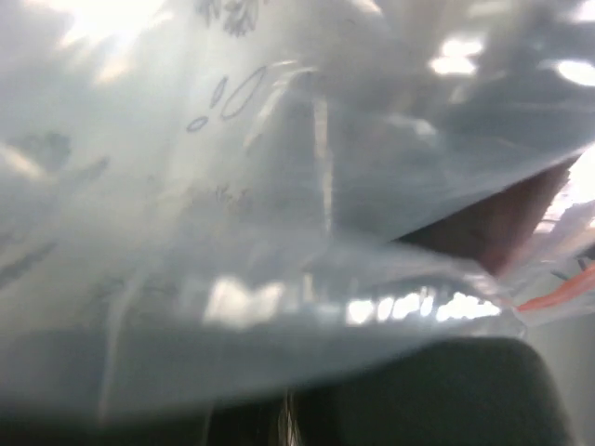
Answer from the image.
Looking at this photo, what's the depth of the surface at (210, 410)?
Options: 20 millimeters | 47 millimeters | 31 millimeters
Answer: 31 millimeters
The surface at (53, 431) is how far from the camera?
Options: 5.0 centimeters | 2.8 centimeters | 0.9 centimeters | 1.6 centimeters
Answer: 2.8 centimeters
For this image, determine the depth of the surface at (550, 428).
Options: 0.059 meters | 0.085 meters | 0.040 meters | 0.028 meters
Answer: 0.028 meters
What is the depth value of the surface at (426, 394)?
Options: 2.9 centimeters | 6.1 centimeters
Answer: 2.9 centimeters
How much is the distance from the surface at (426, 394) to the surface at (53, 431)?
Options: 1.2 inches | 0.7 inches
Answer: 1.2 inches
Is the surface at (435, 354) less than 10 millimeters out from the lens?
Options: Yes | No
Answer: No
